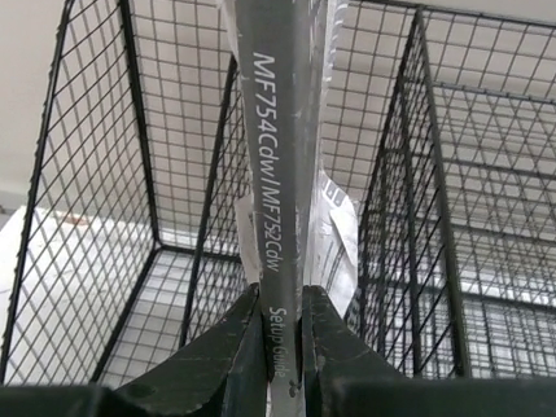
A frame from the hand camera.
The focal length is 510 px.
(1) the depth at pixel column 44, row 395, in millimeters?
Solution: It's roughly 33 millimeters from the lens.
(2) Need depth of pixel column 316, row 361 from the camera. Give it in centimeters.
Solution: Roughly 8.5 centimeters.
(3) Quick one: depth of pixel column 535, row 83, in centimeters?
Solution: 34.1 centimeters.
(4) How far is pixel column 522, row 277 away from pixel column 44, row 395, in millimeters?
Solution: Close to 486 millimeters.
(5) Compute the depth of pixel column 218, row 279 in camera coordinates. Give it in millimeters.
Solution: 452 millimeters or so.
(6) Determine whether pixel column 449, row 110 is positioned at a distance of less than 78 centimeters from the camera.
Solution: yes
